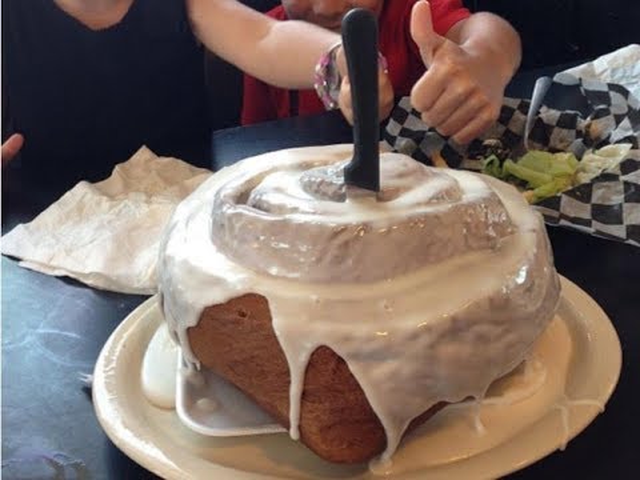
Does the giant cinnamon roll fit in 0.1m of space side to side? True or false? False.
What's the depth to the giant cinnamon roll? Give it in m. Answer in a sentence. The depth is 0.735m.
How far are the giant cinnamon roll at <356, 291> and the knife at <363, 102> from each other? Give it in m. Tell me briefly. About 0.115m.
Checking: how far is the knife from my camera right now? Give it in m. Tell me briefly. Looks like 0.760m.
